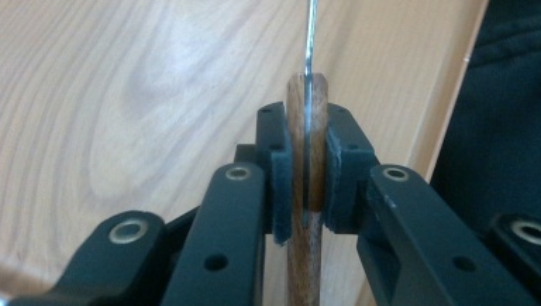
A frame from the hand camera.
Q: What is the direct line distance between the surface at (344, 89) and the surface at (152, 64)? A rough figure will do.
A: 0.10 metres
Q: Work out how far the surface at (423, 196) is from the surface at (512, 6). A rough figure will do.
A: 0.20 metres
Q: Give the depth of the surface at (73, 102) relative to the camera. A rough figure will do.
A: 0.15 metres
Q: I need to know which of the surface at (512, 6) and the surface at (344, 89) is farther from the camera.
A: the surface at (512, 6)
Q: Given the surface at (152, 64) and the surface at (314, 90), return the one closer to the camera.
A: the surface at (314, 90)
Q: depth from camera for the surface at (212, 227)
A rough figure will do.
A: 0.06 metres
